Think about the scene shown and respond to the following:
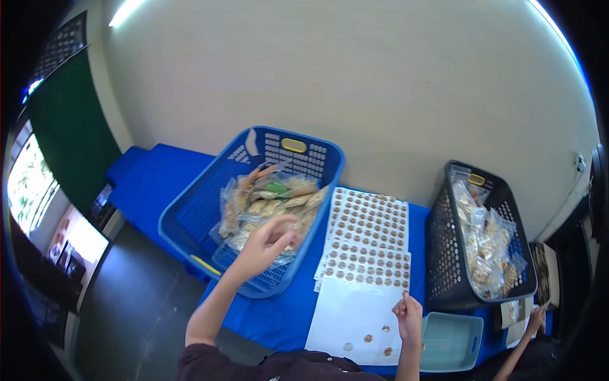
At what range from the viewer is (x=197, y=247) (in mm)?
620

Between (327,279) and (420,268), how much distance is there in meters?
0.40

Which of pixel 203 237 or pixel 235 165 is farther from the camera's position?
pixel 235 165

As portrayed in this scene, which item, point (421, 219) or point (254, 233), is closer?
point (254, 233)

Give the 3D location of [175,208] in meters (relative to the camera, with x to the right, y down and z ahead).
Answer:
(-0.424, 0.047, 0.521)

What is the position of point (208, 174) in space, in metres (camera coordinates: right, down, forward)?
(-0.353, -0.067, 0.626)

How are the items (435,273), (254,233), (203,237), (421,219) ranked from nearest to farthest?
(254,233), (435,273), (203,237), (421,219)

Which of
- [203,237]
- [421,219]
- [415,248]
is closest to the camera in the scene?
[203,237]

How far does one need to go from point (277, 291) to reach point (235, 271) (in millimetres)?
127

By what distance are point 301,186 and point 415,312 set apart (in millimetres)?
609

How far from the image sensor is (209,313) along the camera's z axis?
28.5cm

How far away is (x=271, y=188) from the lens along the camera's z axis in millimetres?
794

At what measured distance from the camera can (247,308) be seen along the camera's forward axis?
22.70 inches

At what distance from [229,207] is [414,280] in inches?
31.29

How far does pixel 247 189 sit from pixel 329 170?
0.34 m

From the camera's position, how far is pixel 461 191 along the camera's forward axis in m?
0.58

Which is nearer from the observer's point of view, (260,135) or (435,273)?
(435,273)

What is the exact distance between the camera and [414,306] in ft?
1.07

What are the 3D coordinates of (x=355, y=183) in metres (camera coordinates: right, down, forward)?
(0.230, -0.051, 0.932)

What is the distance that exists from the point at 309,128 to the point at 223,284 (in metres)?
0.77

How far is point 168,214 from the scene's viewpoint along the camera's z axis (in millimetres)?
500

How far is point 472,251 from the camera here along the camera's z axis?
1.495ft

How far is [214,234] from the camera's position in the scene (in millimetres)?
693
